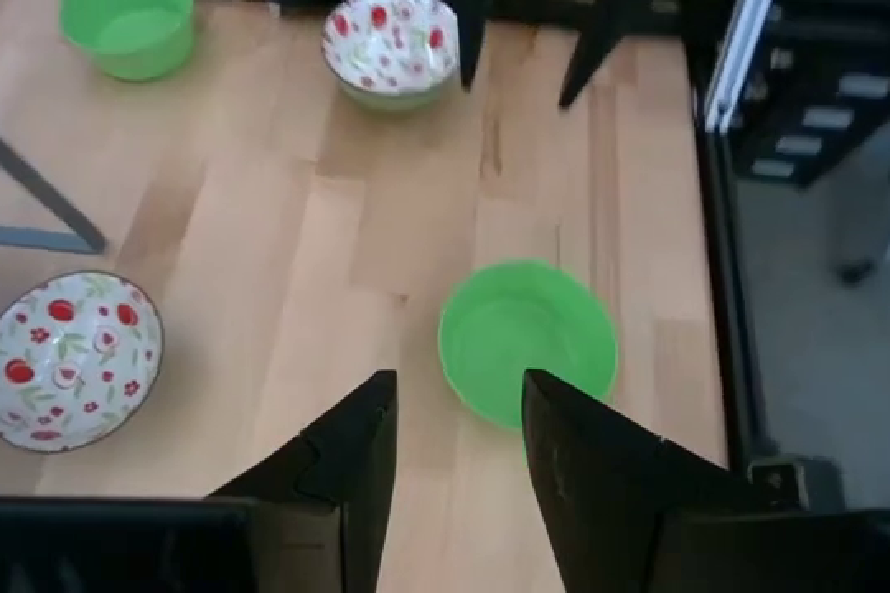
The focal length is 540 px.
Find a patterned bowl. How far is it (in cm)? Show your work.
Pixel: (70, 353)
Endpoints: (11, 304), (125, 418)
Size in pixels = √((125 - 11)² + (418 - 304)²) = 161 px
Real size ≈ 11.0 cm
Distance from the camera = focal length · real size / size in pixels = 540 · 11.0 / 161 = 36.9 cm
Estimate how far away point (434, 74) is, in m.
0.490
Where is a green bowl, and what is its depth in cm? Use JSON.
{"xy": [524, 320], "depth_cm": 40.9}
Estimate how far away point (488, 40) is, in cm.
53.3
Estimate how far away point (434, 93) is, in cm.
45.4
